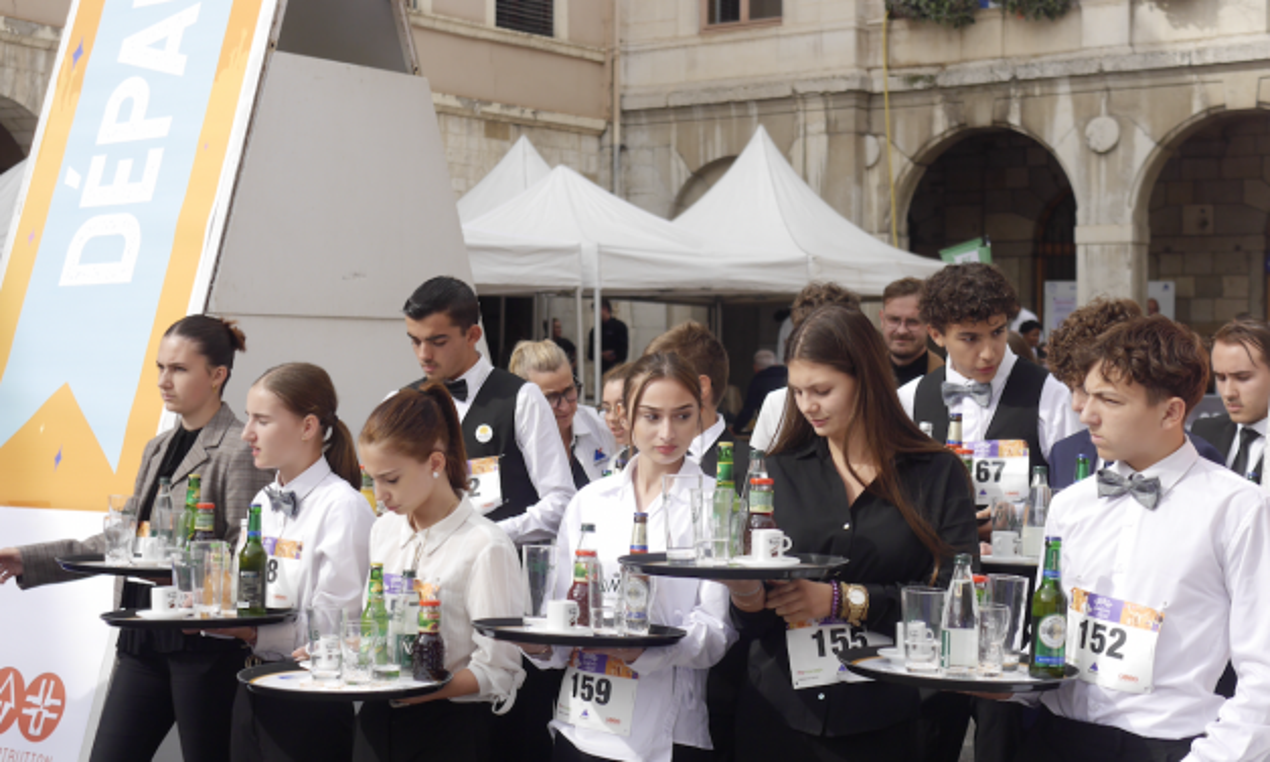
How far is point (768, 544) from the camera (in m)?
3.385
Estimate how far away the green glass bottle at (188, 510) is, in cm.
454.7
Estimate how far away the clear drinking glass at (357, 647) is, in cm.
352.0
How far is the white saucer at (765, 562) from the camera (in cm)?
332.8
